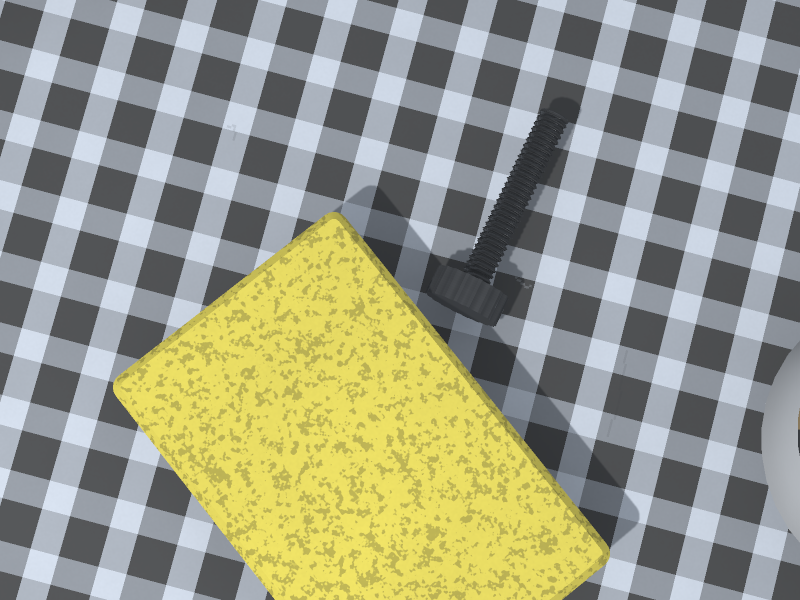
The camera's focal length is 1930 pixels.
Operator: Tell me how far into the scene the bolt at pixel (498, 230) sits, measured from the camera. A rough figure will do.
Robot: approximately 47 cm
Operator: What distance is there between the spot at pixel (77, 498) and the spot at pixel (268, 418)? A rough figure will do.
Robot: approximately 6 cm
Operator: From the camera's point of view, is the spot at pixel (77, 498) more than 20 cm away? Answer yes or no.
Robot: yes
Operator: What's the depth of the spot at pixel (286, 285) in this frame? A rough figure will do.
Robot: approximately 46 cm
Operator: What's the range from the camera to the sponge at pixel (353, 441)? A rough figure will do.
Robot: approximately 45 cm
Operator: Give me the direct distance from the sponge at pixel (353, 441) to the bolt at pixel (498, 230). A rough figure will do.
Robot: approximately 6 cm
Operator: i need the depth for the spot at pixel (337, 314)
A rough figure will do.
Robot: approximately 46 cm
